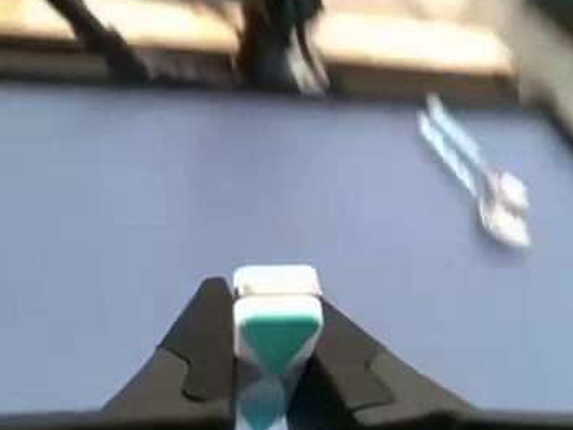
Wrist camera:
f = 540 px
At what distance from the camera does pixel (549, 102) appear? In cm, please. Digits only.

68.7

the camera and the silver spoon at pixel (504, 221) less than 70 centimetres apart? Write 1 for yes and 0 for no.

1

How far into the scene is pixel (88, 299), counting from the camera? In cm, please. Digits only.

35.1

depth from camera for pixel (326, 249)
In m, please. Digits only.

0.445

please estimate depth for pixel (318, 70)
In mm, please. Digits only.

593

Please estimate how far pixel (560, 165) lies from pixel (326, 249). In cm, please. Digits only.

32.6

